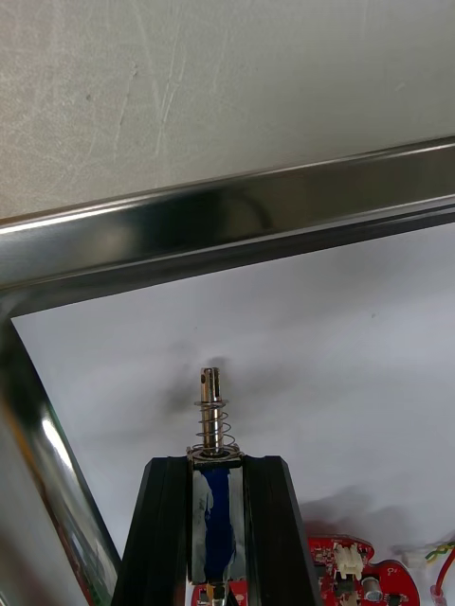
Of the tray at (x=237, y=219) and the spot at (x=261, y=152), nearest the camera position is the tray at (x=237, y=219).
